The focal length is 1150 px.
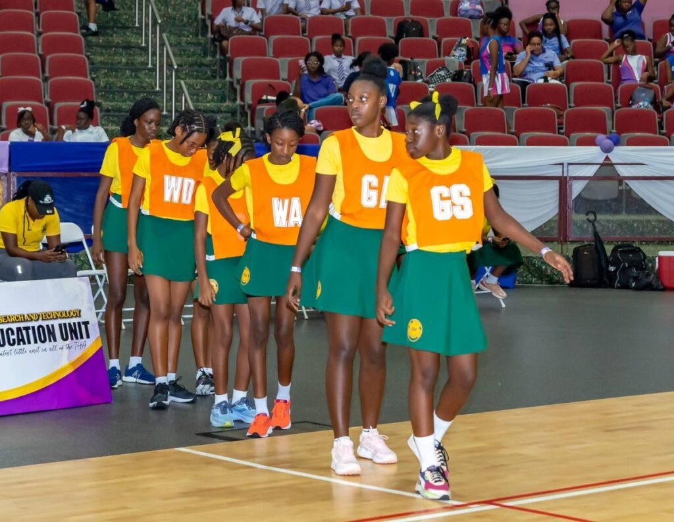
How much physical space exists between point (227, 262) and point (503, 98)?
1018 cm

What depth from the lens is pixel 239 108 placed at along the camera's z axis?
48.8 ft

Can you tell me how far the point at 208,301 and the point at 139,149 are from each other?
1695mm

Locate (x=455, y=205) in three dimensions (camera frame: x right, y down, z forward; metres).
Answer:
(0.47, -0.22, 4.61)

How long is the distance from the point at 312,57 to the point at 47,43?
11.3 ft

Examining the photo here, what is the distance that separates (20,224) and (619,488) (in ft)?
19.0

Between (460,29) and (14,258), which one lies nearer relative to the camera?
(14,258)

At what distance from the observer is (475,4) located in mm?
17500

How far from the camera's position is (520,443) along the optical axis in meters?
5.75

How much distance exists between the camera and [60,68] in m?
14.3

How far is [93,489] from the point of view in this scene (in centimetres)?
482

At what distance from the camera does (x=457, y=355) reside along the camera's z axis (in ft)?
15.3

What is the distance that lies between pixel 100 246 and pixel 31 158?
3920 mm

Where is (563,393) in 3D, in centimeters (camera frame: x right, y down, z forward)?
(144, 84, 730)

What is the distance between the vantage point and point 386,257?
466 cm

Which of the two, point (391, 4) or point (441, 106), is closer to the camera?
point (441, 106)

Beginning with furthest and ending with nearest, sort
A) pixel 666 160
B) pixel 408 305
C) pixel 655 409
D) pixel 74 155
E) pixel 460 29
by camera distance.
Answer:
pixel 460 29
pixel 666 160
pixel 74 155
pixel 655 409
pixel 408 305

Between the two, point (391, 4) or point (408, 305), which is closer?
point (408, 305)

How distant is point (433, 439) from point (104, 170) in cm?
363

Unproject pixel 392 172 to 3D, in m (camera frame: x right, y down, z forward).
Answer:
(0.23, -0.36, 4.66)

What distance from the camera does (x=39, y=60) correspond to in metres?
14.2

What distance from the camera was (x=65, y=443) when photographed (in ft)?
19.2

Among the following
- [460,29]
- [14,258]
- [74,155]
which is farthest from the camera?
[460,29]
